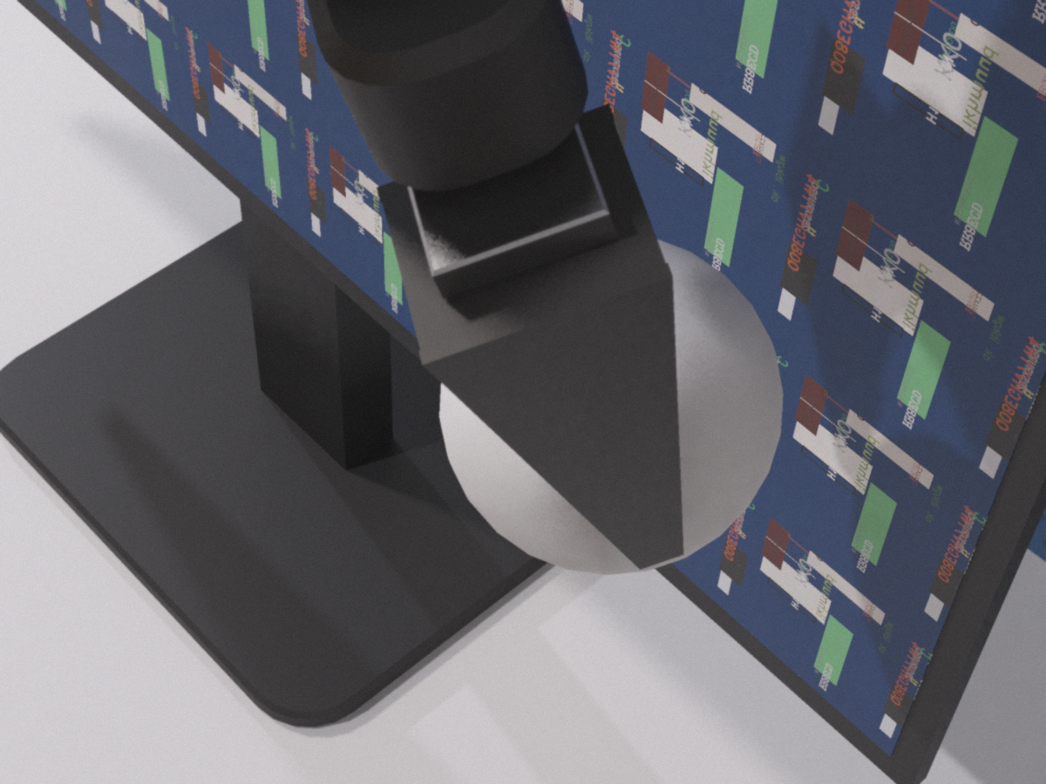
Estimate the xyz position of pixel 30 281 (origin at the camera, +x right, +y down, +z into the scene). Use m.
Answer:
(-0.216, -0.048, 0.850)

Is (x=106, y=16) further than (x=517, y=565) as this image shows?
No

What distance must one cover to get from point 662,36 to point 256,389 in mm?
391

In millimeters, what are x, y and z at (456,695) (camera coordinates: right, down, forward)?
(-25, 115, 732)

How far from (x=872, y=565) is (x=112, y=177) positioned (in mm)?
497

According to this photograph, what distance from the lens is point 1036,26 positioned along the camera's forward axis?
1.189ft

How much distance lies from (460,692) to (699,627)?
0.319ft

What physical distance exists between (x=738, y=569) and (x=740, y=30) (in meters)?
0.186

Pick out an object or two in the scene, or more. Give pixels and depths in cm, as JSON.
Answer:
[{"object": "monitor", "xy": [736, 165], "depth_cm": 45.6}]

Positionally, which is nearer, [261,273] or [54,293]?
[261,273]

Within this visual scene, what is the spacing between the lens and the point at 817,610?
1.768 feet

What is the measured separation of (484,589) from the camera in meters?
0.750

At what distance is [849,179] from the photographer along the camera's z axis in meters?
0.428

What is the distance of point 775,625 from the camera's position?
561mm

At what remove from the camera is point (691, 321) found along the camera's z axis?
353mm

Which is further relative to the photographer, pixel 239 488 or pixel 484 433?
pixel 239 488

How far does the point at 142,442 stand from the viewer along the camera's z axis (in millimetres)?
787

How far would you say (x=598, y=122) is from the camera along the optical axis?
0.260m
